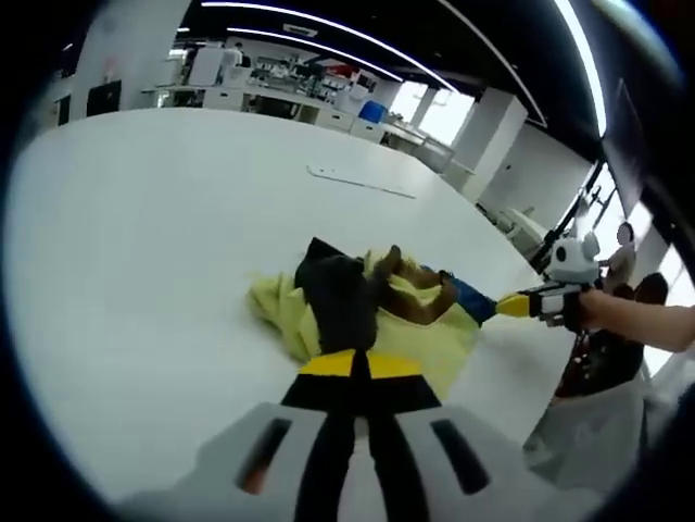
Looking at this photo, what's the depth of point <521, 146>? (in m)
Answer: 3.749 m
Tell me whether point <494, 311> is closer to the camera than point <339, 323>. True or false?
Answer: False
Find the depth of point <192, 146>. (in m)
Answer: 0.383 m
